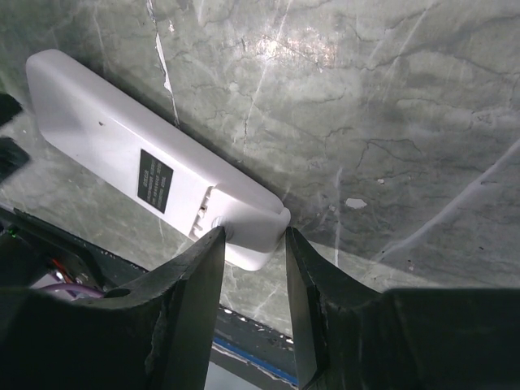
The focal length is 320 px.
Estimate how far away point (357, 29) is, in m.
0.090
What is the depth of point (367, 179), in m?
0.118
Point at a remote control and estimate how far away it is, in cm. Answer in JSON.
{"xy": [93, 134], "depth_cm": 14.7}
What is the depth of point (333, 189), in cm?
12.8
